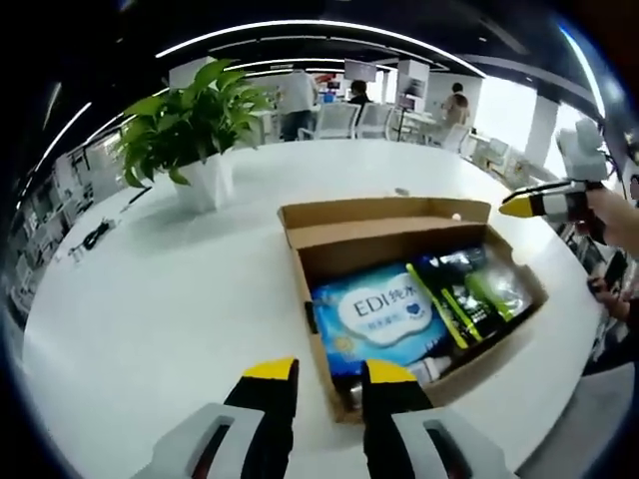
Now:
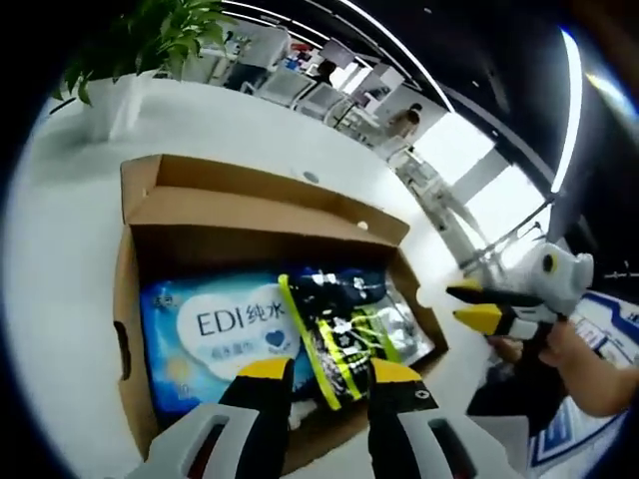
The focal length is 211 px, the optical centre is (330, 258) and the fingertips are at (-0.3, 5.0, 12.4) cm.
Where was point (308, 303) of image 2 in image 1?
[431, 281]
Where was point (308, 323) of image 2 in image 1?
[435, 294]
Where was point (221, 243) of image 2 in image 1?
[361, 250]
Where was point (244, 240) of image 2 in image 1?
[375, 246]
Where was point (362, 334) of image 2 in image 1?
[476, 295]
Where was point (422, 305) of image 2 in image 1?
[519, 264]
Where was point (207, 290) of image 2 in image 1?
[356, 286]
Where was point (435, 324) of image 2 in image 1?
[534, 278]
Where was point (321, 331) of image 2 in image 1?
[445, 297]
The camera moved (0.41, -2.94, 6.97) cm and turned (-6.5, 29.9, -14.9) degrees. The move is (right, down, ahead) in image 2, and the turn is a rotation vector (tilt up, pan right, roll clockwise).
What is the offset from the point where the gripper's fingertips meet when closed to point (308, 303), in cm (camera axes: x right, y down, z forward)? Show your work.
Same point in image 1: (431, 281)
Lens distortion: small
Without the rotation = (431, 281) rotated by (6.5, -29.9, 14.9) degrees = (310, 265)
Shift in y = 265 - 303 = -38 px
Pixels from centre = 265 - 258 = 7 px
Depth = (focal length * move down - pixels from centre * move ahead) / shift = (211 * (-2.94) - 7 * 6.97) / (-38) = (-620.34 - 48.79) / (-38) = -669.13 / (-38) = 17.6 cm
Right of the camera = (x - centre x) * depth / focal length = (308 - 330) * 17.6 / 211 = -1.8 cm
Down from the camera = (y - centre y) * depth / focal length = (303 - 258) * 17.6 / 211 = 3.8 cm
From the fingertips = (right, down, depth) - fingertips = (-1.8, 3.8, 17.6) - (-0.3, 5.0, 12.4) = (-1.5, -1.2, 5.2) cm
Would closing now pinch that exact spot? no
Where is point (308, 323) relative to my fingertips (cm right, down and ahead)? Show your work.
Same point in image 1: (435, 294)
Lens distortion: small
Without the rotation = (435, 294) rotated by (6.5, -29.9, 14.9) degrees = (310, 277)
Shift in y = 277 - 323 = -46 px
Pixels from centre = 277 - 258 = 19 px
Depth = (focal length * move down - pixels from centre * move ahead) / shift = (211 * (-2.94) - 19 * 6.97) / (-46) = (-620.34 - 132.43) / (-46) = -752.77 / (-46) = 16.4 cm
Right of the camera: about -1.8 cm
Down from the camera: about 5.2 cm
From the fingertips = (right, down, depth) - fingertips = (-1.8, 5.2, 16.4) - (-0.3, 5.0, 12.4) = (-1.5, 0.2, 4.0) cm
Would closing now pinch that exact spot? no
